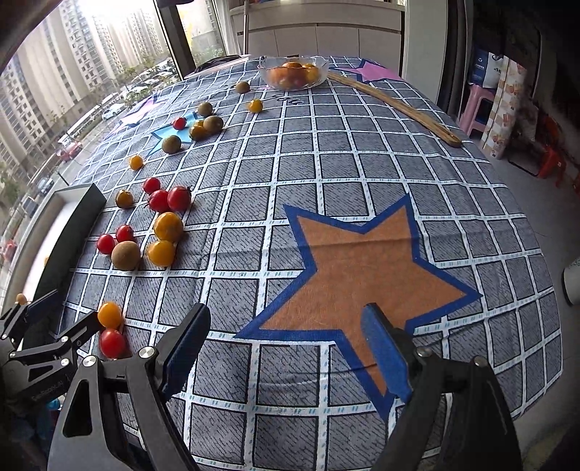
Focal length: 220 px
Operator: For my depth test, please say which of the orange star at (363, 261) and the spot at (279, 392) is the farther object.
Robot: The orange star at (363, 261).
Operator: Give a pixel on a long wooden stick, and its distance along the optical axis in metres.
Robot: (401, 106), 0.235 meters
